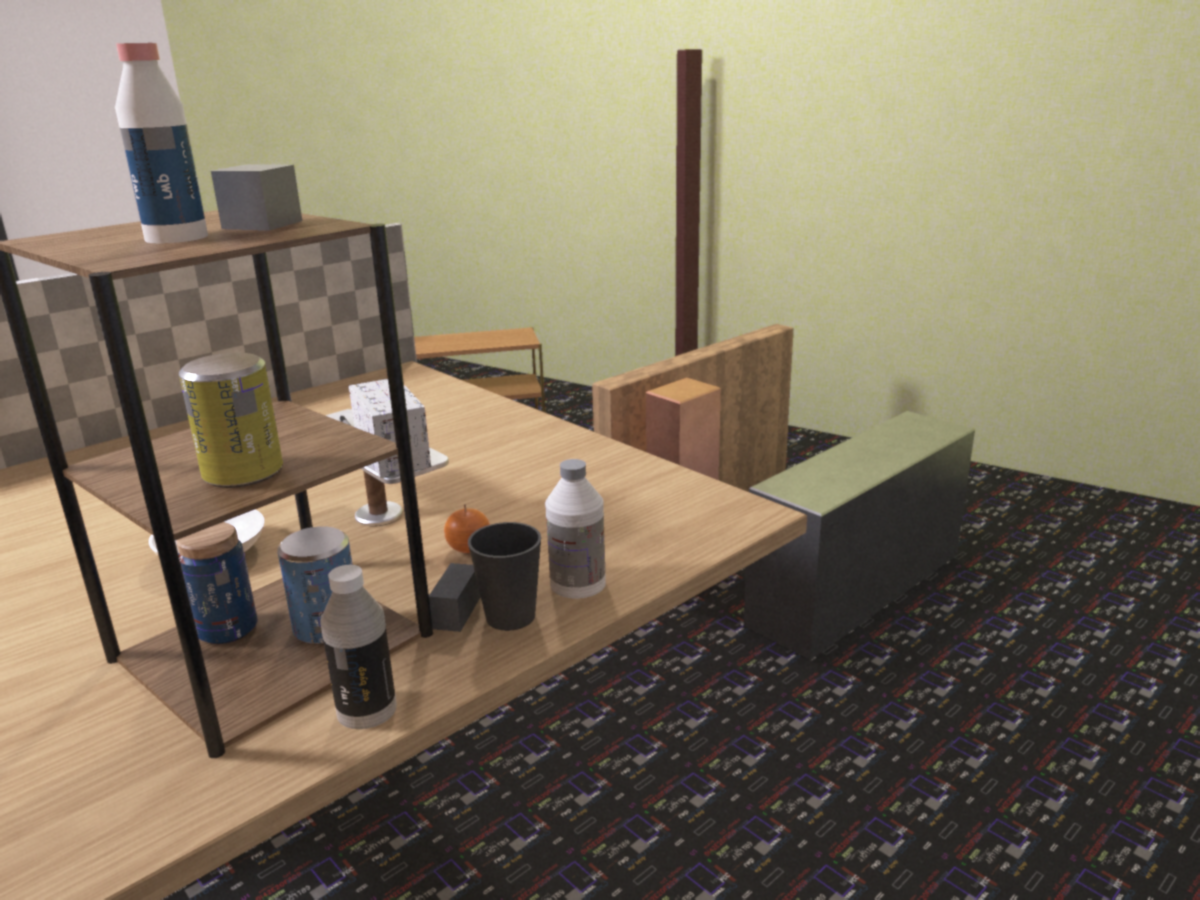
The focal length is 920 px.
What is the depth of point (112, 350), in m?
0.691
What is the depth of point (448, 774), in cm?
202.8
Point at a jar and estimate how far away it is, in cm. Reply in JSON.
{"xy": [218, 584], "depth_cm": 97.0}
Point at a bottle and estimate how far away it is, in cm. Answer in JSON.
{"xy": [575, 534], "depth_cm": 104.5}
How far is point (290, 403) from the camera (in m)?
1.057
